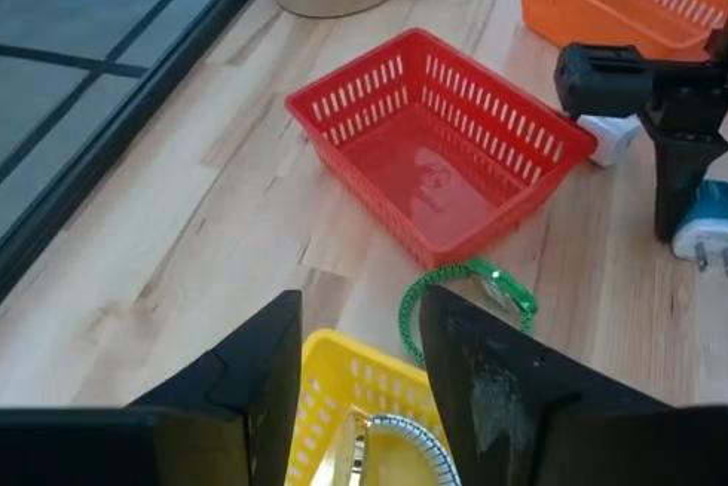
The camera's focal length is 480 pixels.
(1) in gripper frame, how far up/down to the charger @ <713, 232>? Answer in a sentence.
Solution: For the arm to point straight at the charger @ <713, 232>, its up/down shift in the gripper's frame is 31 mm down.
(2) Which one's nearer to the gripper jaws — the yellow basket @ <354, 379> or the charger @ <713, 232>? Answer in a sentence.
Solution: Comparing distances from the fingertips to the yellow basket @ <354, 379> and to the charger @ <713, 232>, the shorter one belongs to the yellow basket.
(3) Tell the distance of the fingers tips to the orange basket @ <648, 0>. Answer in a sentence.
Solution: From the end effector fingertips to the orange basket @ <648, 0> it is 422 mm.
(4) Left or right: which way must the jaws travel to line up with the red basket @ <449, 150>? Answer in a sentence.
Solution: Relative to my fingers, the red basket @ <449, 150> is on my right.
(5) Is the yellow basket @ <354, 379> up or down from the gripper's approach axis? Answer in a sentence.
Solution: In gripper coordinates, pointing straight at the yellow basket @ <354, 379> requires the gripper to move down.
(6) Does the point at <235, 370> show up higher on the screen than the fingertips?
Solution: No.
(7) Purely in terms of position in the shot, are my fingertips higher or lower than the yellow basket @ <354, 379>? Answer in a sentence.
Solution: The fingertips are higher in the shot.
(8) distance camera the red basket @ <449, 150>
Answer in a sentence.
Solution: The distance between the lens and the red basket @ <449, 150> is 335 mm.
